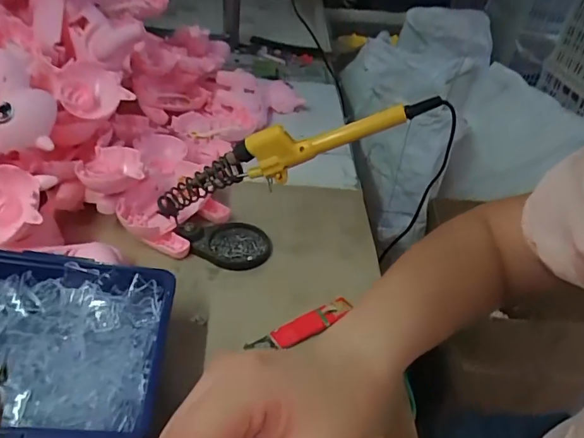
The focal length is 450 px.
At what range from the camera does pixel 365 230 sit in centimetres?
51.7

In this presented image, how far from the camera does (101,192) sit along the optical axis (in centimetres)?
43.7

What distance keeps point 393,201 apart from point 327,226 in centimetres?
39.9

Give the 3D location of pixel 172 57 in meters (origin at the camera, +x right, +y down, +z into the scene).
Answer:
(-0.162, -0.220, 0.607)

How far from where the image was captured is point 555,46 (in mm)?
2211

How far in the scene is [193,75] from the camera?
26.15 inches

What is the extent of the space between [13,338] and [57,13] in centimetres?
40.8

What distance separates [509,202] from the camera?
365 mm

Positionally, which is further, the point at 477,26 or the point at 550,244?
the point at 477,26

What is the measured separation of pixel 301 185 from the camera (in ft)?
1.936

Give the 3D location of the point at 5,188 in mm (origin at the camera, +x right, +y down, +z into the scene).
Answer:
(-260, -28, 404)

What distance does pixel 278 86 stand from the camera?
0.769 m

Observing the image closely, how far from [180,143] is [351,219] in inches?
8.92

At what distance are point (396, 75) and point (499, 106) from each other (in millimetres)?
252

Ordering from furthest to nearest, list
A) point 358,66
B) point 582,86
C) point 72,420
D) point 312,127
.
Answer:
point 582,86
point 358,66
point 312,127
point 72,420

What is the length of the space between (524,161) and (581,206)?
2.692 ft

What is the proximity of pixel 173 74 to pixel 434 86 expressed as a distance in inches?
28.21

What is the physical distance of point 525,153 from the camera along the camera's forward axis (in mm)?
1012

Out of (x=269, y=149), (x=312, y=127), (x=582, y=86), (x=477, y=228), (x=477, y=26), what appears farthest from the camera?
(x=582, y=86)

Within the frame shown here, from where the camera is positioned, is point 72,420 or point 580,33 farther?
point 580,33

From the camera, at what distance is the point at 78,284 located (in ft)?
1.129

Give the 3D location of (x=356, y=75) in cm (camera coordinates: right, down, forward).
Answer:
(14.0, -31.2, 96.7)

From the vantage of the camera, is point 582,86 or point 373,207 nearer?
point 373,207
